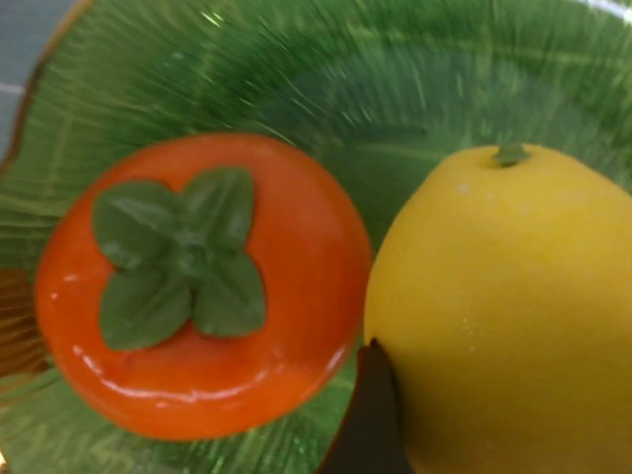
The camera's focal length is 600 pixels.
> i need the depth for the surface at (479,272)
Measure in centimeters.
about 9.7 centimeters
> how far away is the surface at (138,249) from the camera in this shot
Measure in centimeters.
about 15.9 centimeters
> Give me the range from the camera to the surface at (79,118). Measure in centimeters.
about 19.8 centimeters
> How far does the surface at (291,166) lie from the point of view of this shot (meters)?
about 0.167 meters
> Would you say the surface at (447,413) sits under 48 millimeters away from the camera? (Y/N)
N
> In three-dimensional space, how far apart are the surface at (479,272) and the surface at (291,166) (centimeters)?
about 8.2 centimeters
